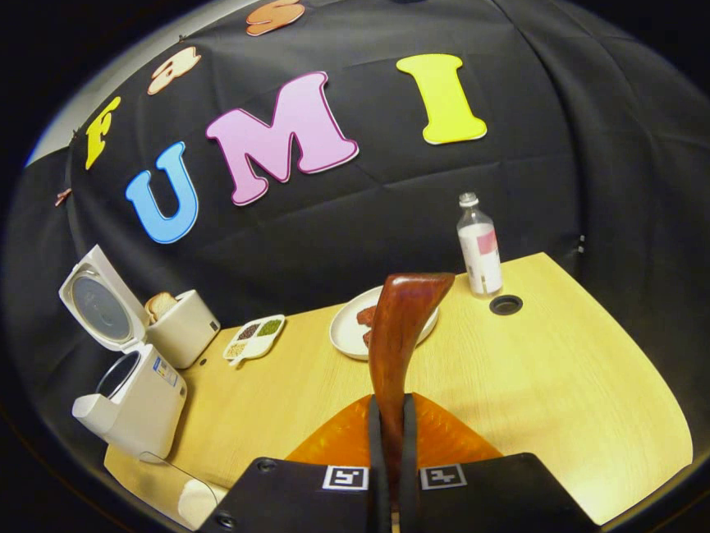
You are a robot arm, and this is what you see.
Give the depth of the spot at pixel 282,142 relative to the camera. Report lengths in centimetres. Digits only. 55.8
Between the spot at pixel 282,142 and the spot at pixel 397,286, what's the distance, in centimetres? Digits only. 61.1
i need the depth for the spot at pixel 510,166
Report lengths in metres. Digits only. 0.513
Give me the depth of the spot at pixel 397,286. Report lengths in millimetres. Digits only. 99
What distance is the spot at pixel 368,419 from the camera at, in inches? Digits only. 4.1
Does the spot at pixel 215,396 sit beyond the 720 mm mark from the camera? nope
